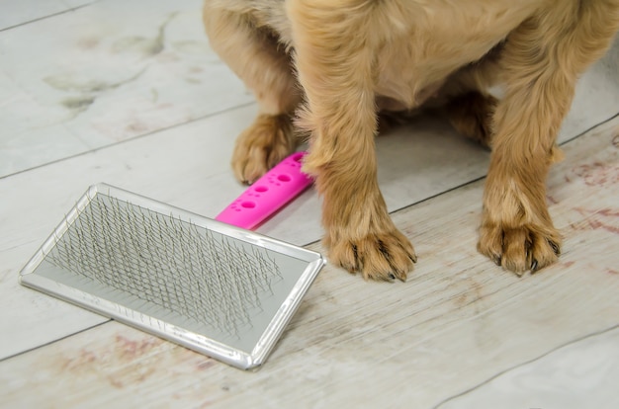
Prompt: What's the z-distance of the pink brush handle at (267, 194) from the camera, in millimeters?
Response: Its depth is about 510mm.

